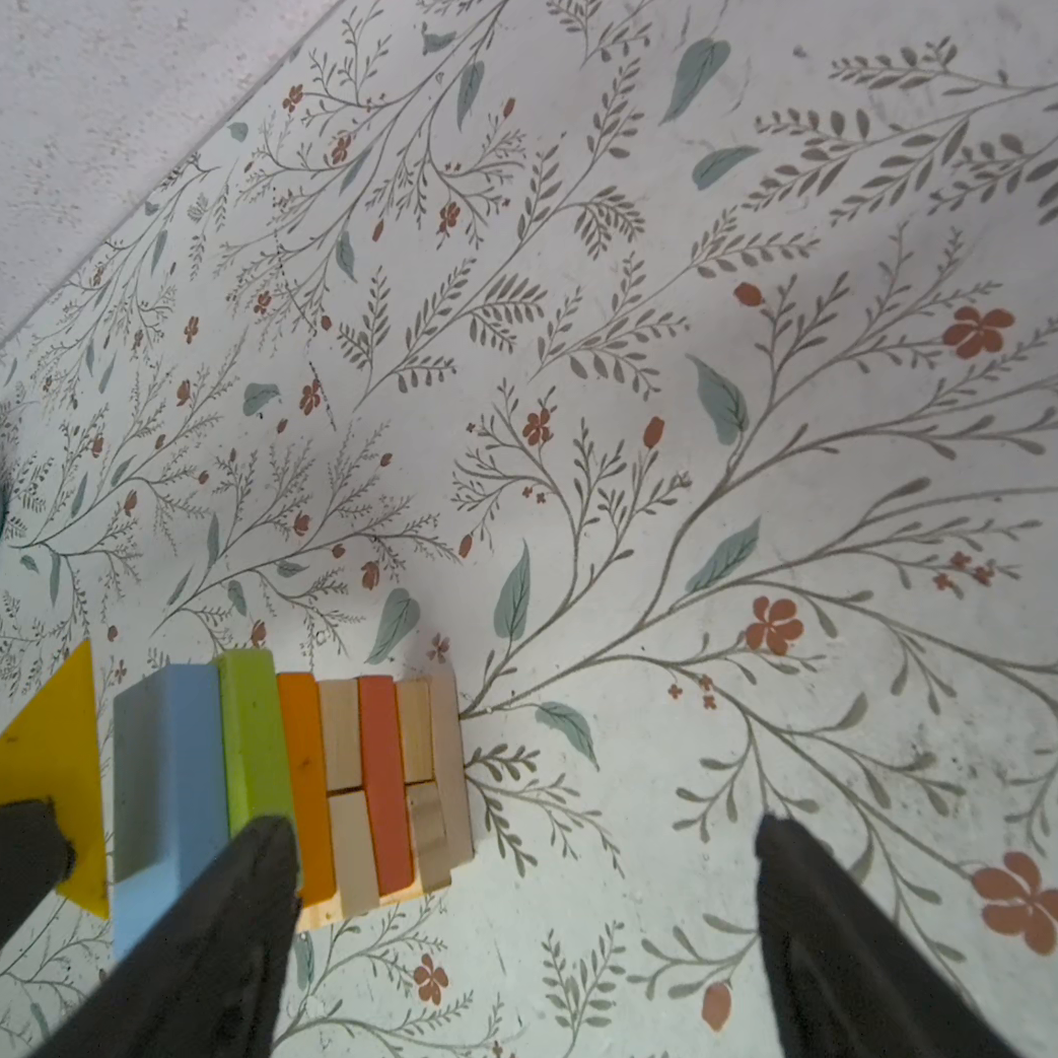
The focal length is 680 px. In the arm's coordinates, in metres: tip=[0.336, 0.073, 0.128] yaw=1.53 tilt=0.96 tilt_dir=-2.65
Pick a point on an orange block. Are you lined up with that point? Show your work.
Orange block: at (292, 683)
Where the gripper would land if lowered straight down: (772, 785)
Gap right in the image ≈ -0.115 m
Gap up in the image ≈ 0.026 m
Image right, in the arm's axes = (cos(yaw), sin(yaw)) = (cos(1.53), sin(1.53)) = (0.041, 0.999)
Image up, in the arm's axes = (-sin(yaw), cos(yaw)) = (-0.999, 0.041)
Move = gap right × image right + gap up × image up = -0.115 × (0.041, 0.999) + 0.026 × (-0.999, 0.041) = (-0.031, -0.114) m
New position = tip + move = (0.336, 0.073) + (-0.031, -0.114) = (0.305, -0.041) m
Length of the move = √((-0.031)² + (-0.114)²) = 0.118 m
Lined up (within 0.02 m)? 0.118 ≥ 0.02, so no
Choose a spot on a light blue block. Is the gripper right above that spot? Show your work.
Light blue block: at (170, 780)
Where the gripper would land if lowered straight down: (772, 785)
Gap right in the image ≈ -0.113 m
Gap up in the image ≈ 0.004 m
Image right, in the arm's axes = (cos(yaw), sin(yaw)) = (cos(1.53), sin(1.53)) = (0.041, 0.999)
Image up, in the arm's axes = (-sin(yaw), cos(yaw)) = (-0.999, 0.041)
Move = gap right × image right + gap up × image up = -0.113 × (0.041, 0.999) + 0.004 × (-0.999, 0.041) = (-0.009, -0.113) m
New position = tip + move = (0.336, 0.073) + (-0.009, -0.113) = (0.327, -0.040) m
Length of the move = √((-0.009)² + (-0.113)²) = 0.113 m
Lined up (within 0.02 m)? 0.113 ≥ 0.02, so no
